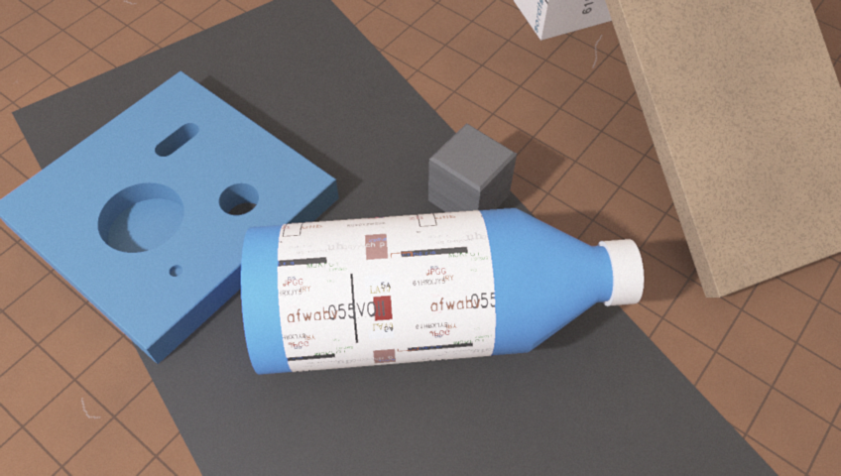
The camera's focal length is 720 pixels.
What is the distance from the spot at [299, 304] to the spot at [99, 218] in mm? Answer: around 143 millimeters
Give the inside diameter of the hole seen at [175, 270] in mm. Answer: around 7 millimeters
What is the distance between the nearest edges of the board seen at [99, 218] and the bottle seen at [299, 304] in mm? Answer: around 7 millimeters
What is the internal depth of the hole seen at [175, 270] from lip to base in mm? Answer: around 3 millimeters
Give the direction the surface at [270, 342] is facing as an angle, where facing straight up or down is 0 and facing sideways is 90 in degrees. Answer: around 61 degrees
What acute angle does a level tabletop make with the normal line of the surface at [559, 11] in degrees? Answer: around 0 degrees
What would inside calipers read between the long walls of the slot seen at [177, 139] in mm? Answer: around 11 millimeters
